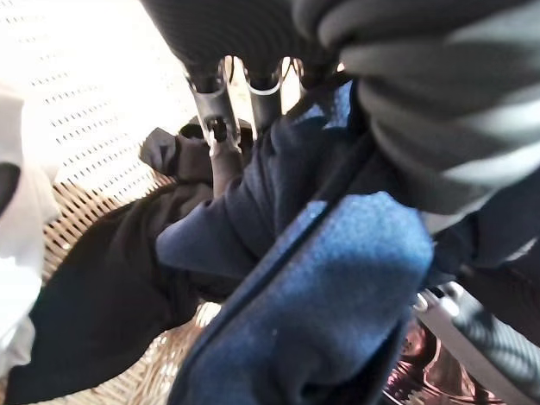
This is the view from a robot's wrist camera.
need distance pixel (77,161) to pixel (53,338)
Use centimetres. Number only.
13.1
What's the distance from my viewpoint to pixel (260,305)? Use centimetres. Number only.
6.2
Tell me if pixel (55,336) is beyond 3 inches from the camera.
yep
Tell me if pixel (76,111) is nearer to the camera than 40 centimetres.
yep
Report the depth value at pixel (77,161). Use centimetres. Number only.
22.4
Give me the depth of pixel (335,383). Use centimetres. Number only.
6.4
